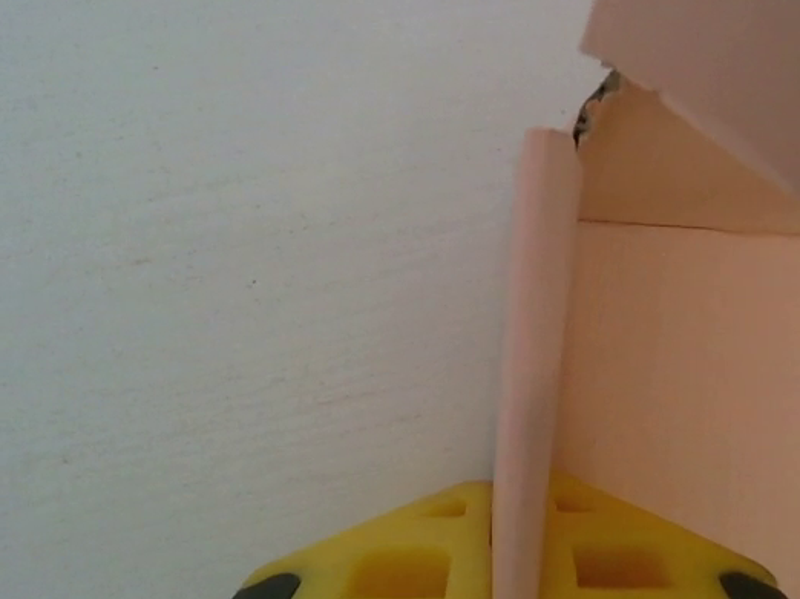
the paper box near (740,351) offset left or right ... Right 3.7 cm
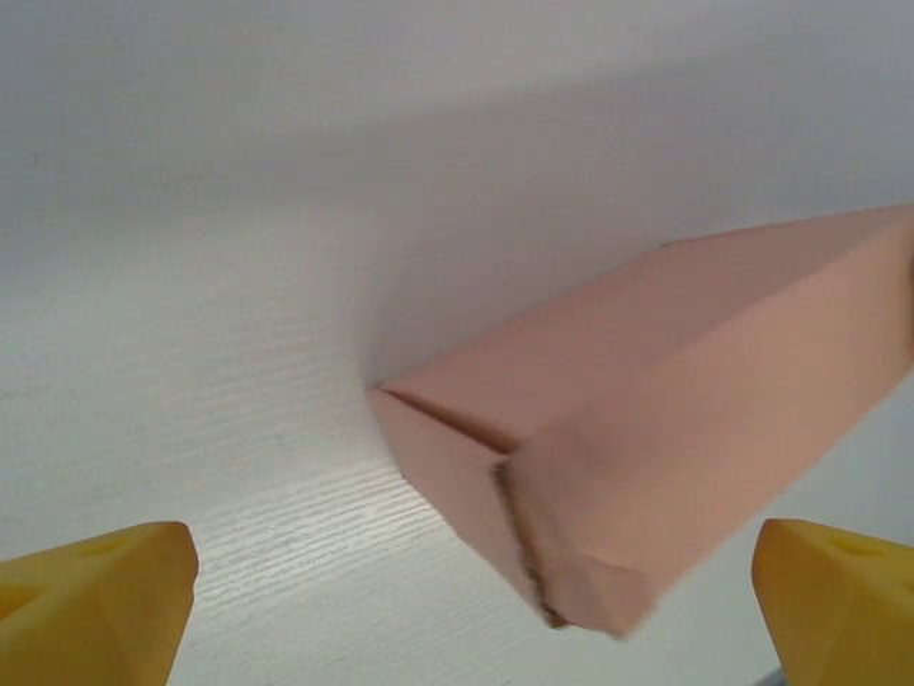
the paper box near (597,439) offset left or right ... Right 2.5 cm
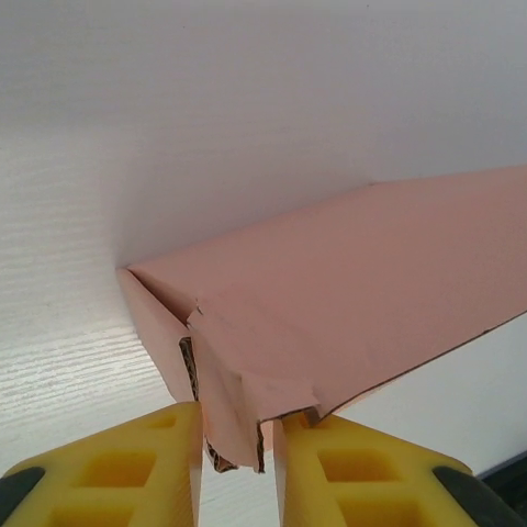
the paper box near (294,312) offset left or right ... Right 1.3 cm
